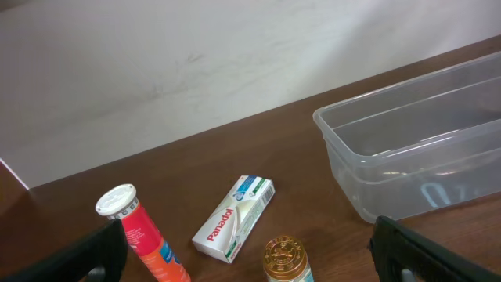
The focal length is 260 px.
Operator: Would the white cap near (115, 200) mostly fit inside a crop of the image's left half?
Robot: yes
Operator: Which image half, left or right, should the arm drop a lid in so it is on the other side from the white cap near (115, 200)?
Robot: right
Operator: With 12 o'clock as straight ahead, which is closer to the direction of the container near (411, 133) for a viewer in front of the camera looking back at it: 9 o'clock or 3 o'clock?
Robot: 9 o'clock
